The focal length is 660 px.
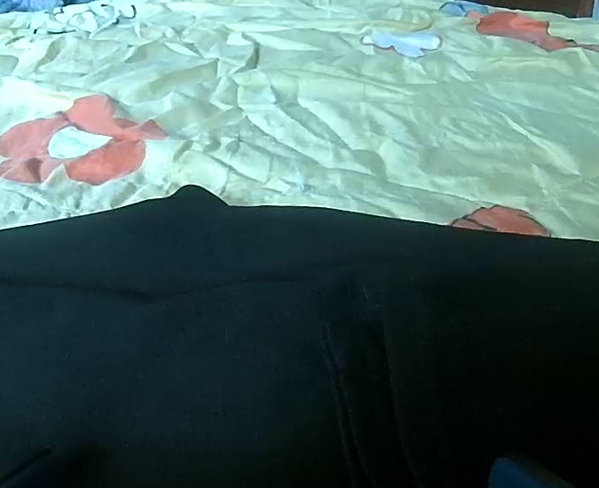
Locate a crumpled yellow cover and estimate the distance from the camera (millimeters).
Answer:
[335,108], 350 millimeters

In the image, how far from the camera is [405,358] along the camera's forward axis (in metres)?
0.172

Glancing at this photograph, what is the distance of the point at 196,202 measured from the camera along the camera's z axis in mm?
227

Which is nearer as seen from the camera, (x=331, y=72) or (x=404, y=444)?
(x=404, y=444)

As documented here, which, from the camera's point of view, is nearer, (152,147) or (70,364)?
(70,364)

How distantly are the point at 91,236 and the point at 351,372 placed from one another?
9.5 centimetres

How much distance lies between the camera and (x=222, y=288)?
0.190 meters

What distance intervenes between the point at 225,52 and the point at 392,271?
0.950 feet

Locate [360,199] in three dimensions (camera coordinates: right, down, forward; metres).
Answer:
(0.025, -0.018, 0.267)

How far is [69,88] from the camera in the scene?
1.204 feet

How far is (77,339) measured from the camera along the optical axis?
168 mm

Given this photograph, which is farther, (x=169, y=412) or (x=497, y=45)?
(x=497, y=45)

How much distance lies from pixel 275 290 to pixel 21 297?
0.244ft

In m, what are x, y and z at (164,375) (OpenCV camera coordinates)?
(-0.034, 0.033, 0.162)

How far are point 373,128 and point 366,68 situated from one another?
10.1 cm

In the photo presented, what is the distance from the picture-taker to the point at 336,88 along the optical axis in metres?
0.380

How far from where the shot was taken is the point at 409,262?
8.05 inches

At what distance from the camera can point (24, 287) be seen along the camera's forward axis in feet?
0.596
